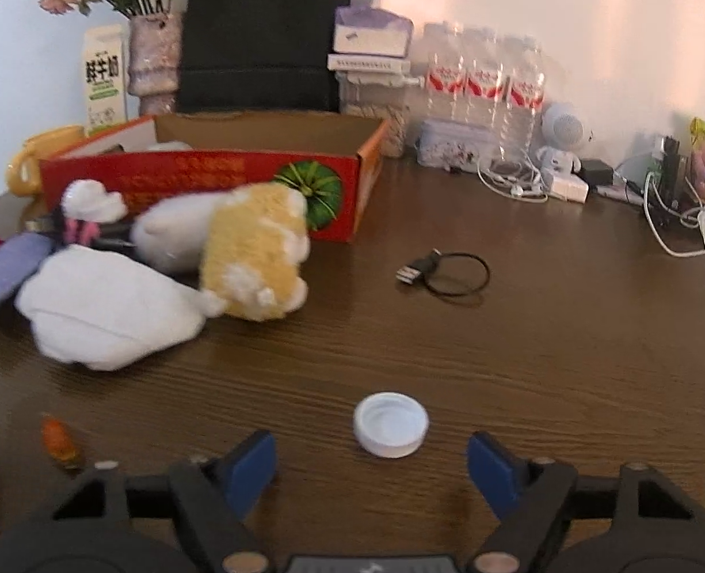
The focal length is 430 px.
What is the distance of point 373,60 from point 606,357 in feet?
1.537

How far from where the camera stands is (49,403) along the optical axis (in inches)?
6.91

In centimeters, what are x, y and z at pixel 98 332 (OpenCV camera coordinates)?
(-13.3, 2.0, 19.5)

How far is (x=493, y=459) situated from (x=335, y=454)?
86mm

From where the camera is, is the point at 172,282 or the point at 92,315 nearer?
the point at 92,315

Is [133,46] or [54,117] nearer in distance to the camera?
[133,46]

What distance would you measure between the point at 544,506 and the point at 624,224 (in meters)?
0.544

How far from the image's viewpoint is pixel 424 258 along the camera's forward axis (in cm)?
31.2

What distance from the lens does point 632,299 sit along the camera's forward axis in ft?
1.019

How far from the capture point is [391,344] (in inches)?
9.36

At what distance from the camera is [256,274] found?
0.217 m

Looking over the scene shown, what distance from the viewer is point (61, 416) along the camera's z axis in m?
0.170

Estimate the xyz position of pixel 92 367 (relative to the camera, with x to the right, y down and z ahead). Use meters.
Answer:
(-0.135, 0.038, 0.190)

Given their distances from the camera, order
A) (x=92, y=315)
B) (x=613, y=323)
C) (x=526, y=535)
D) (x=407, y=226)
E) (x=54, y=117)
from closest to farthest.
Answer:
1. (x=526, y=535)
2. (x=92, y=315)
3. (x=613, y=323)
4. (x=407, y=226)
5. (x=54, y=117)

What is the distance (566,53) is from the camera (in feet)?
1.881

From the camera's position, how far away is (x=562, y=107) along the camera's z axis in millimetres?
579

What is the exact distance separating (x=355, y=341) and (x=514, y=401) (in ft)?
0.302

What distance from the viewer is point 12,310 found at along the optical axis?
9.41 inches

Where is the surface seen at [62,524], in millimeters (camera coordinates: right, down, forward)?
(-51, 39, 53)

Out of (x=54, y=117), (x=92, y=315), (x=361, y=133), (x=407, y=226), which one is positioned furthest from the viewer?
(x=54, y=117)

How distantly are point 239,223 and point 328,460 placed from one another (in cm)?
13.9

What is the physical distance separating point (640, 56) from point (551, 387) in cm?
68.1

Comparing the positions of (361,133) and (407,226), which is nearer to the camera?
(407,226)
